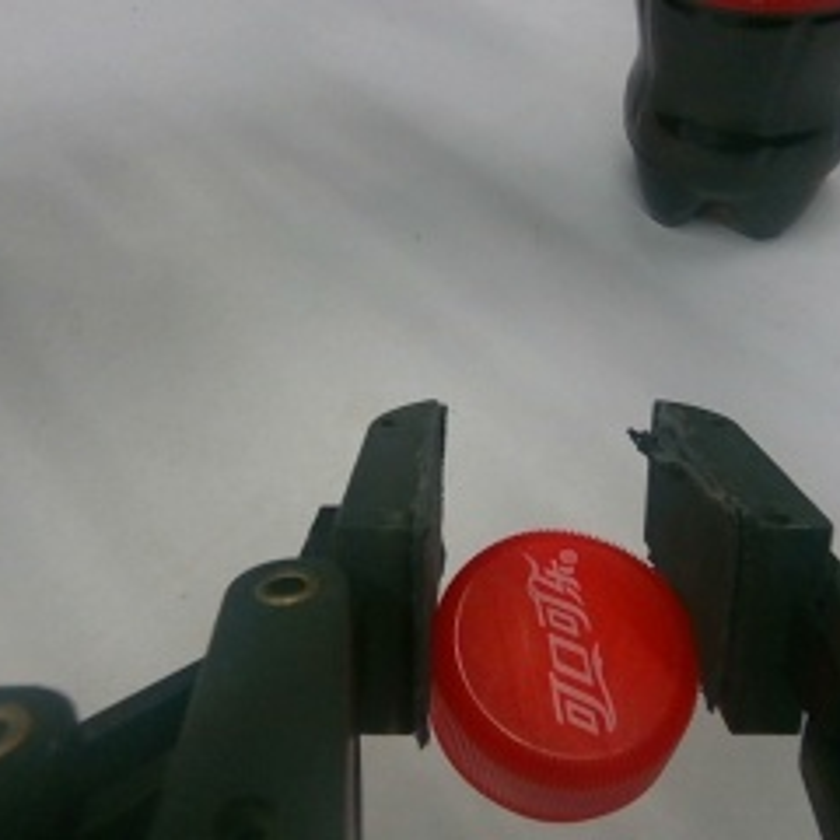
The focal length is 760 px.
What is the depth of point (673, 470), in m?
0.09
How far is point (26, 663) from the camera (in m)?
0.16
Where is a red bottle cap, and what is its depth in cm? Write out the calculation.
Pixel: (565, 673)
Opposite edges: (435, 677), (698, 677)
Span in the image = 698 − 435 = 263 px
Real span ≈ 2.8 cm
Depth = focal length × real span ÷ span in the image = 760 × 2.8 ÷ 263 = 8.1 cm
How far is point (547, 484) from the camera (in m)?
0.17
